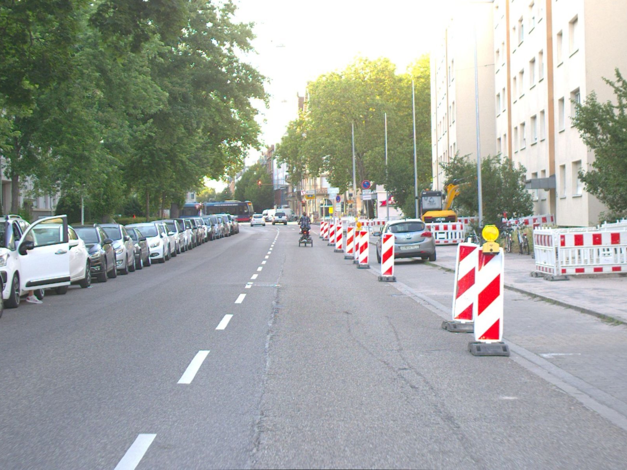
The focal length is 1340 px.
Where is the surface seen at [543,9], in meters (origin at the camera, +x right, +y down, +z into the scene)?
(11.47, -11.13, 66.81)

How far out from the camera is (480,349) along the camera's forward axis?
15360 mm

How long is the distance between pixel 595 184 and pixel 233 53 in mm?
27189

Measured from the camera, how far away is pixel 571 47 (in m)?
56.6

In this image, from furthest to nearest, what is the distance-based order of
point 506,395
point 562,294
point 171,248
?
point 171,248, point 562,294, point 506,395

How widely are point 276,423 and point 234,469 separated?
1997 millimetres

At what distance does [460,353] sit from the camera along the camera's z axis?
1539 centimetres

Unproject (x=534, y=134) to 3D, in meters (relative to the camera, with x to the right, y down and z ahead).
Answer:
(11.83, -5.35, 71.84)

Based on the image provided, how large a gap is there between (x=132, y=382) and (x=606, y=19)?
1561 inches

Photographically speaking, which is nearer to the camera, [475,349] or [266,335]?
[475,349]

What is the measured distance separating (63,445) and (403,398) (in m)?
3.54

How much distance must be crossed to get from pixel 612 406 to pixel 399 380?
2.44m

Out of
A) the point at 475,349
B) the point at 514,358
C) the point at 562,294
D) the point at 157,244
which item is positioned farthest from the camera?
the point at 157,244

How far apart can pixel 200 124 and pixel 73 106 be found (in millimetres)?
27374

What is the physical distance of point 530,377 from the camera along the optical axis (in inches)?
513

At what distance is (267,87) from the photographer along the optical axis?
72923 mm

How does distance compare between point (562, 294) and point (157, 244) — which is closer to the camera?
point (562, 294)

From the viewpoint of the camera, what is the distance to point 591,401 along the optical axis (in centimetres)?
1137

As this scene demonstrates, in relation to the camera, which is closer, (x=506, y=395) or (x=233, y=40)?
(x=506, y=395)

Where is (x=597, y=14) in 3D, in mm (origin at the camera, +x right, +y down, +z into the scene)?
(10430, -8031, 49232)

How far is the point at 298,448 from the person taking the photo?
9090 millimetres

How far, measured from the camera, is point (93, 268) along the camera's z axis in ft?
97.3

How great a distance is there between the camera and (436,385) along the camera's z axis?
12499 millimetres
